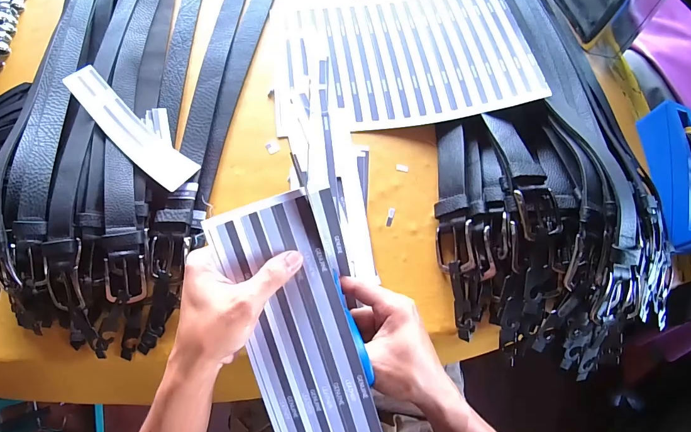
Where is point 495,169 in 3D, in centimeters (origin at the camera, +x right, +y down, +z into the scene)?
(17.2, -5.6, 41.9)

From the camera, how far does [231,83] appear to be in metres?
0.461

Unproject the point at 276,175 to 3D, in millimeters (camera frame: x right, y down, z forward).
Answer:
(-76, -46, 428)

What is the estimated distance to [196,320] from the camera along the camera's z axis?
0.809ft

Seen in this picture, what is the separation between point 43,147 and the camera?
1.169 ft

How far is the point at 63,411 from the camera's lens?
1001 millimetres

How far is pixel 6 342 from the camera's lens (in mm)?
351

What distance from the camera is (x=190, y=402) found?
0.251 metres

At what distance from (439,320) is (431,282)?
1.58 inches

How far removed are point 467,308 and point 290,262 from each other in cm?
20.6

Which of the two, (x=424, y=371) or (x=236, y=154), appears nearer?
(x=424, y=371)

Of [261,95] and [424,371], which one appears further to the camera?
[261,95]

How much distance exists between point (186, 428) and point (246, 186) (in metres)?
0.263

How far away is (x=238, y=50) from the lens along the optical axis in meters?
0.476

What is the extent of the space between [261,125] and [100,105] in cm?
20.4

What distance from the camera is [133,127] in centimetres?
41.0

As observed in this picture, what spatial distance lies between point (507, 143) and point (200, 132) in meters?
0.349

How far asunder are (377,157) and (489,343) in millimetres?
242

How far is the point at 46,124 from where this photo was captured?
0.374m

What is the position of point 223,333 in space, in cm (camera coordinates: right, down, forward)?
(-8.2, 8.0, 24.5)
